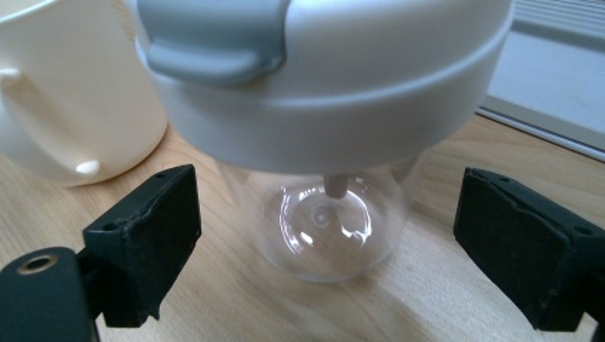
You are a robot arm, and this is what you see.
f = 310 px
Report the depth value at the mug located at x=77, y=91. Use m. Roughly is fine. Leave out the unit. 0.14
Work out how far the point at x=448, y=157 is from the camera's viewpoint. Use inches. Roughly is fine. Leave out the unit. 7
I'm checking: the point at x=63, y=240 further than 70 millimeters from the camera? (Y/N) Y
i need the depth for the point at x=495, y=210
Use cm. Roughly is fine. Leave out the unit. 8
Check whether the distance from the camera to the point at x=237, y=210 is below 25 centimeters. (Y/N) Y
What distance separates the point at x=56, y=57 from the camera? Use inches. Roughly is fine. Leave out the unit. 5
